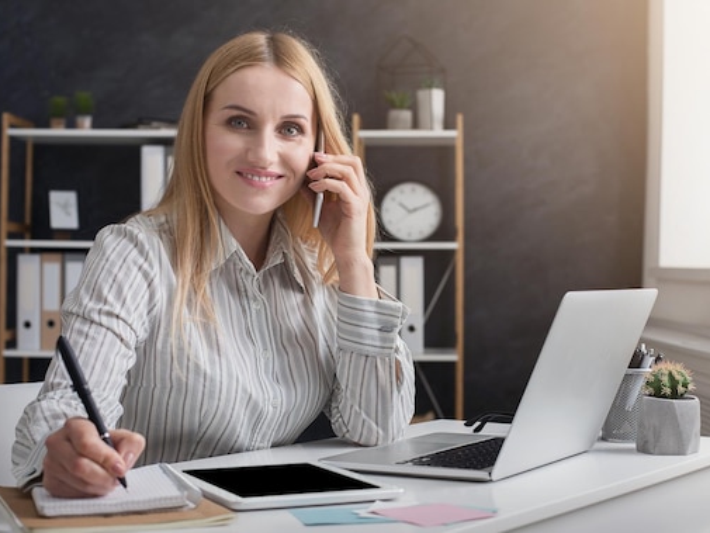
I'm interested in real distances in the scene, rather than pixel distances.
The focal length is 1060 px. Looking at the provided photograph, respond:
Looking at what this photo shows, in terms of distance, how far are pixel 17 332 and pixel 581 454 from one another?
289cm

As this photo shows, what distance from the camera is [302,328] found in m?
1.89

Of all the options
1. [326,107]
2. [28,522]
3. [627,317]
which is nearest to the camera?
[28,522]

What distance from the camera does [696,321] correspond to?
3.48 meters

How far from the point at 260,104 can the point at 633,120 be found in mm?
2771

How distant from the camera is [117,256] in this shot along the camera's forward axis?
170 centimetres

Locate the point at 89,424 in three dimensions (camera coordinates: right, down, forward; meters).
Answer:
(-0.31, 0.18, 1.25)

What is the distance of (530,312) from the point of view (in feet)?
14.1

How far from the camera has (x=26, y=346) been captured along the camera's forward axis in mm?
4028

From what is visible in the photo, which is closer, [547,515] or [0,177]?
[547,515]

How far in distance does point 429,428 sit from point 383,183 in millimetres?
2376

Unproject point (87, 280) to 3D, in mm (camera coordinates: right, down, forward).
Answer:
(-412, 22, 1649)

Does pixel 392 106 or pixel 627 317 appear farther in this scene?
pixel 392 106

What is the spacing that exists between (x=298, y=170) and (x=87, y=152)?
8.62ft

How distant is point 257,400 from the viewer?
1.77 metres

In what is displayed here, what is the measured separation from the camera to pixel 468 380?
433cm

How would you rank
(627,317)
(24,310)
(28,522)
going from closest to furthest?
(28,522), (627,317), (24,310)

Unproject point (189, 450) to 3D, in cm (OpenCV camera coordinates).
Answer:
(-28, 31, 179)

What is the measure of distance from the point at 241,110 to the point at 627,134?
9.08 ft

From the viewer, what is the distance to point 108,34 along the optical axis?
4313 mm

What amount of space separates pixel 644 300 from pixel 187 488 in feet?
2.48

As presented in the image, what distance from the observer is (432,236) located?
14.0 ft

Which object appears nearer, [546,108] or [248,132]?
[248,132]
